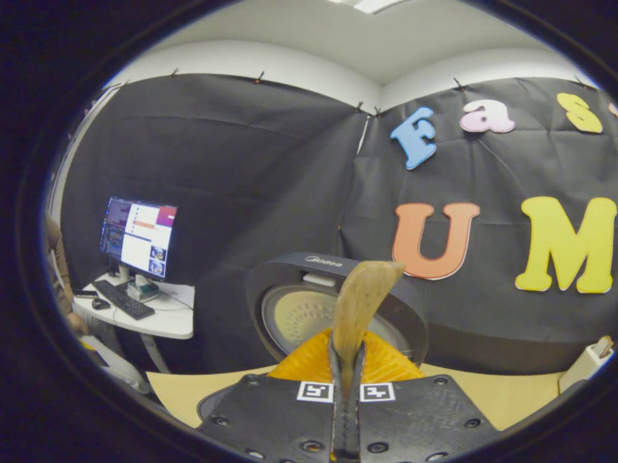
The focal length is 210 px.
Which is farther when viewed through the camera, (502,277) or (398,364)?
(502,277)

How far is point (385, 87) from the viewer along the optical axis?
1.526 meters

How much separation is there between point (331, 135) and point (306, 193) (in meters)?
0.408

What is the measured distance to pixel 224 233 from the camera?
87.7 cm

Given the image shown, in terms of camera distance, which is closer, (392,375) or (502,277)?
(392,375)

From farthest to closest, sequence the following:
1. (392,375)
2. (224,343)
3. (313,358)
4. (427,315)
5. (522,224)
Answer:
(224,343) > (427,315) > (522,224) > (313,358) > (392,375)

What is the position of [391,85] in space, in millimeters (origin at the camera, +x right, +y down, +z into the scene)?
(724, -1723, 1460)

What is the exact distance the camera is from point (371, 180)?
0.901 meters

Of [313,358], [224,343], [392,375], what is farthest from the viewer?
[224,343]

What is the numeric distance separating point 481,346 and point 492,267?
29.2 cm

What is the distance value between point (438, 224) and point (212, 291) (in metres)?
0.998

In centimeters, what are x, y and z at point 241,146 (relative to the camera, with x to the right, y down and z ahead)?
(-34.6, -45.5, 88.2)

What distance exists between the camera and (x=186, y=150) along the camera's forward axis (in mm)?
924

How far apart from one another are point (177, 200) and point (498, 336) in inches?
57.87

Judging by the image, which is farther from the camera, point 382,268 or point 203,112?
point 203,112

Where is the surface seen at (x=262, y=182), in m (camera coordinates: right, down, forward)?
(-0.217, -0.248, 0.891)

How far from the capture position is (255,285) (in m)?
0.199

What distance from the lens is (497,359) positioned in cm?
28.9

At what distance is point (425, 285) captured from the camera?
586mm

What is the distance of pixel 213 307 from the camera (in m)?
0.842

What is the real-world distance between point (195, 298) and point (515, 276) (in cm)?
124.6

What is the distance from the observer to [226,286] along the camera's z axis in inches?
34.08

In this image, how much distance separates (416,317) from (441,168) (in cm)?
75.6
